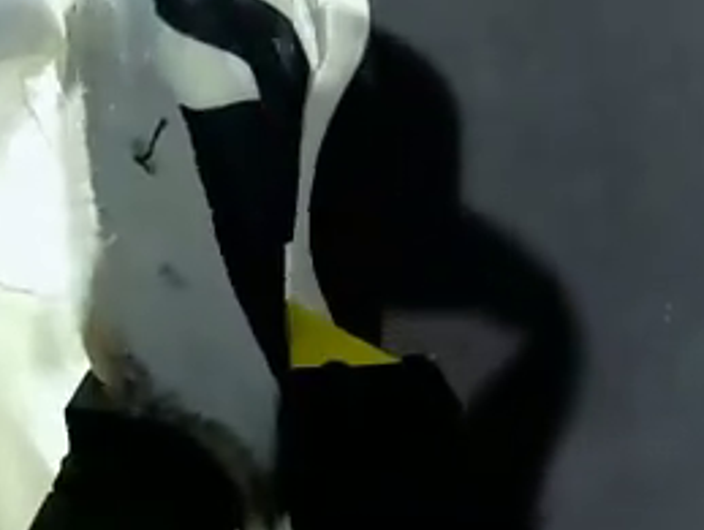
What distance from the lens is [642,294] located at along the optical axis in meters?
0.17

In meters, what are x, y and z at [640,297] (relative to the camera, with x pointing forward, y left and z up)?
(0.169, -0.091, -0.016)

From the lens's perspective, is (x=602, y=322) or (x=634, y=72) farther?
(x=602, y=322)

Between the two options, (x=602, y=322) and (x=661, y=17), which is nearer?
(x=661, y=17)

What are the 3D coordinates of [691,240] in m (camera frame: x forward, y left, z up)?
(0.163, -0.109, 0.000)

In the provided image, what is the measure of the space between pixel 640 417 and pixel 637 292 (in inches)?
1.89

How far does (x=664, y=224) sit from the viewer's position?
16.2 cm

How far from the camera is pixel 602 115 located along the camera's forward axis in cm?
15.4

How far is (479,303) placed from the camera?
0.559ft

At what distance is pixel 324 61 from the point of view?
0.14 m

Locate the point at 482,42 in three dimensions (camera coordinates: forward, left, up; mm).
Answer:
(150, -38, 60)

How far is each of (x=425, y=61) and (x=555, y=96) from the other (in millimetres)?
40

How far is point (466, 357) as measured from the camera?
0.17 m

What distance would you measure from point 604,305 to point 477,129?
0.230 ft

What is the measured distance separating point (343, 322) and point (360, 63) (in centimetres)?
7.6

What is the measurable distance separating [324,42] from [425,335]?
0.09m

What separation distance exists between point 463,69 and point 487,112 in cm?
1.4

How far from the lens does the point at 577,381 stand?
177mm

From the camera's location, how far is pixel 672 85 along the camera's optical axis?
0.15m

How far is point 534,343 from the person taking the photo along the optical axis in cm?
17.4
